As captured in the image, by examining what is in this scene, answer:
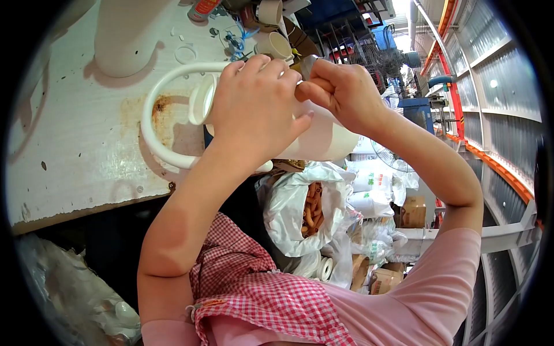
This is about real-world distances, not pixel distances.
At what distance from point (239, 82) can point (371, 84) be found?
0.525 feet

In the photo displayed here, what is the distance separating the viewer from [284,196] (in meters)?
0.618

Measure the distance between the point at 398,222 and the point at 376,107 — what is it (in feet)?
13.659

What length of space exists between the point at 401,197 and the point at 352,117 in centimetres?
331.7

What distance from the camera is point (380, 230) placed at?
9.296 feet

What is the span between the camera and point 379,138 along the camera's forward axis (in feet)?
0.674

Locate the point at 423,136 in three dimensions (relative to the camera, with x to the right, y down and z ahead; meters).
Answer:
(0.197, -0.058, 0.173)

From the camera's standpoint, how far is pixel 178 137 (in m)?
0.311

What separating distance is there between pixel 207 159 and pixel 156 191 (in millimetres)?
189

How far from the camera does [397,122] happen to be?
0.187 metres

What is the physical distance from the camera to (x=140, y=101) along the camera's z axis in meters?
0.238

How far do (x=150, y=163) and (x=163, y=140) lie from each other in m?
0.052

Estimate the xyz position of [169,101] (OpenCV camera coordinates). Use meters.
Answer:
(-0.223, -0.163, 0.294)

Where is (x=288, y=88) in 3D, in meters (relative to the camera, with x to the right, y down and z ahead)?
(0.012, -0.095, 0.166)

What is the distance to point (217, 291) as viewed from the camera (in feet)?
1.052

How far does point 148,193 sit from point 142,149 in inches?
3.18

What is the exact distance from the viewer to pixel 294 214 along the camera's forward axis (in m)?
0.653

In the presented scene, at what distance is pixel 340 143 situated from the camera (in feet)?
1.268
